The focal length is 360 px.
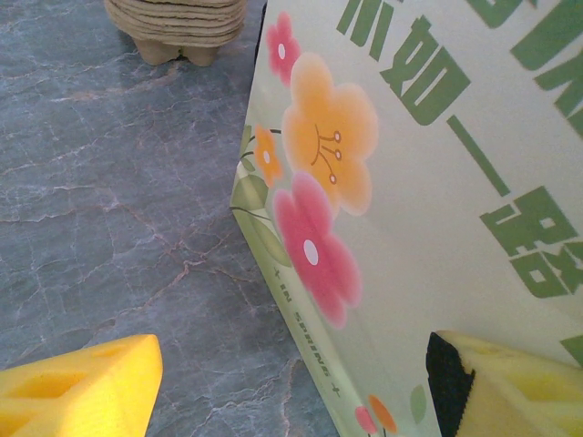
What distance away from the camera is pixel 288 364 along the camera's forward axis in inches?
8.92

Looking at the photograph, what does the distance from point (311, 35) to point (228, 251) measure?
166mm

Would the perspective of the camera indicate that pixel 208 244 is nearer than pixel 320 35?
No

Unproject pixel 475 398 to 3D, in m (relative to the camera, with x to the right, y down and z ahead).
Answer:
(0.037, 0.035, 0.069)

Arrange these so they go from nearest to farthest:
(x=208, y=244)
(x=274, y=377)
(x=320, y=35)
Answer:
(x=320, y=35), (x=274, y=377), (x=208, y=244)

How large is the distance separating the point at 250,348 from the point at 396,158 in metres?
0.170

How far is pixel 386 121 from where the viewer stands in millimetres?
96

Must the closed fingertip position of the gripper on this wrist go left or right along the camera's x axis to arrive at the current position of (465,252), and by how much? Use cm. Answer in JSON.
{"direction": "right", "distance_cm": 4.1}

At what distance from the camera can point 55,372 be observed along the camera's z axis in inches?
2.83

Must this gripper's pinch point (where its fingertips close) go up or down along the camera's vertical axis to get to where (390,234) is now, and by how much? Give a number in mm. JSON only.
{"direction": "up", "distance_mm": 30}

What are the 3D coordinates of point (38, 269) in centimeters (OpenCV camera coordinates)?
(-15.1, 3.0, 21.5)

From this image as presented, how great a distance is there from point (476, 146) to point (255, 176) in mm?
131

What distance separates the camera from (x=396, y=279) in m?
0.110

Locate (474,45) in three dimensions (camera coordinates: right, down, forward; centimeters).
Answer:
(3.7, -3.4, 6.9)

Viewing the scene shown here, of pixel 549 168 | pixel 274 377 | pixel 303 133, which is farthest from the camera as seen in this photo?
pixel 274 377

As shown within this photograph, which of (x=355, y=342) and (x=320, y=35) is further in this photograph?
(x=355, y=342)

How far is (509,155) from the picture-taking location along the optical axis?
0.227 feet

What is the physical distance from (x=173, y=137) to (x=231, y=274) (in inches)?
4.75

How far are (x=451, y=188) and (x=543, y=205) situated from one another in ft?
0.066

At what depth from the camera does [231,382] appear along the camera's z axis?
8.40 inches

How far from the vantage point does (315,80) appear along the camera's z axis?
0.121 meters

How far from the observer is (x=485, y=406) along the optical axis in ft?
0.215

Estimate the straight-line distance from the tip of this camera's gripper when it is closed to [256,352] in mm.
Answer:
142

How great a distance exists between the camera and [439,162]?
0.084 m

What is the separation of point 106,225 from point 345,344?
0.175 m

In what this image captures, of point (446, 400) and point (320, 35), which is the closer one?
point (446, 400)

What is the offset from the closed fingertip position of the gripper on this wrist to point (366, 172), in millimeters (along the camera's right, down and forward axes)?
(23, -49, 16)
